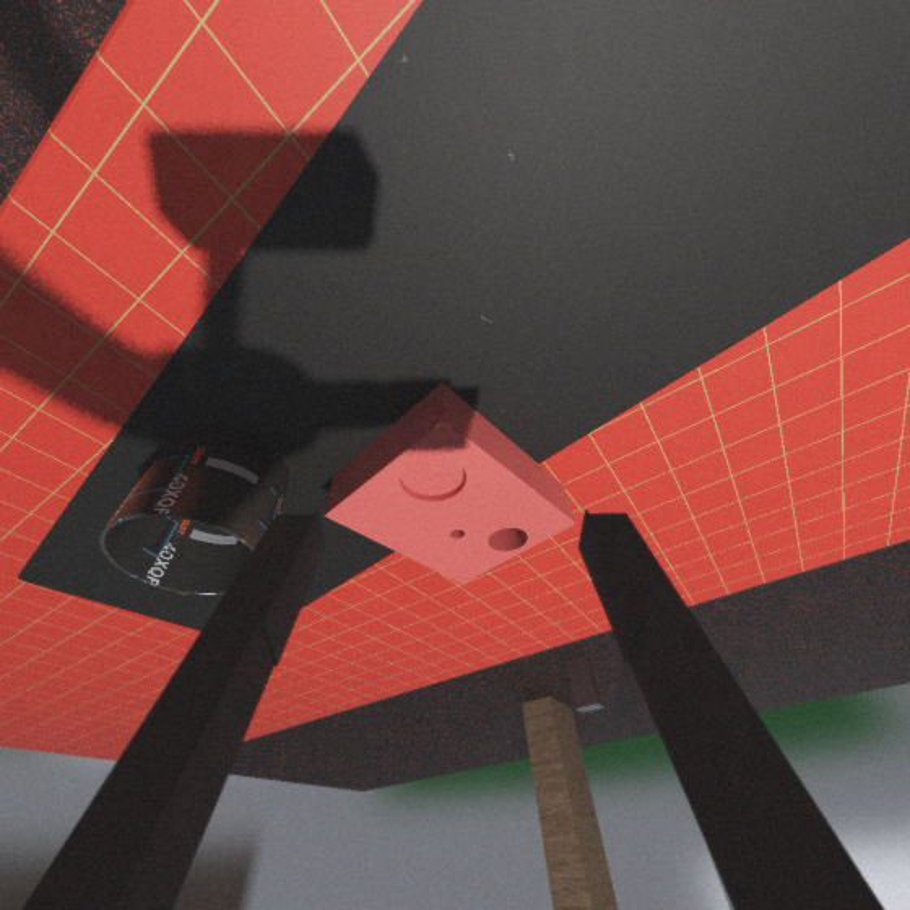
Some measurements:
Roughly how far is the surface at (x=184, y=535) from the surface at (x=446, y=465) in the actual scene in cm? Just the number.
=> 17.3
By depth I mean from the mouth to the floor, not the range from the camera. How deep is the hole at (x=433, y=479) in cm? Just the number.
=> 0.5
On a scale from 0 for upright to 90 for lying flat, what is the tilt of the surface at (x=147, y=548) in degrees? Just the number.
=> 0
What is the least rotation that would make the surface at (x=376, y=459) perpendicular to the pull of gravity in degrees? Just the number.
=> 90
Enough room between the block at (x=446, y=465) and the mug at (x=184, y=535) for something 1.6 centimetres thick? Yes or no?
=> Yes
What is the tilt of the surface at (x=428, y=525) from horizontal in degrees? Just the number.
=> 0
